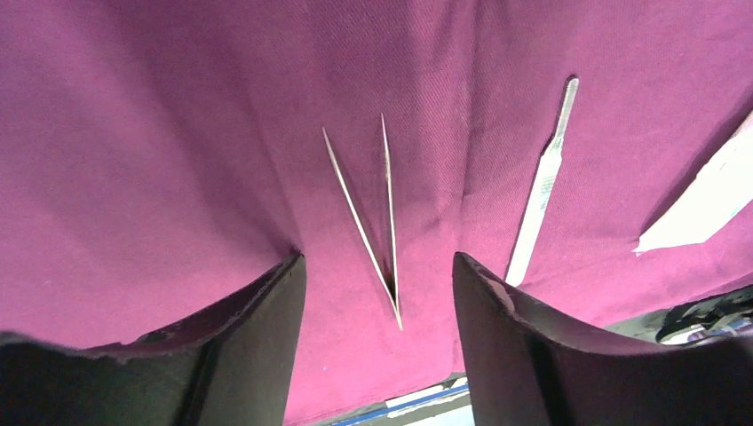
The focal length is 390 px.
L/R of the tweezers at (333, 157) w.r.t. gripper = left
forward gap from the gripper tips along the approach axis to the tweezers at (333, 157) = 11 mm
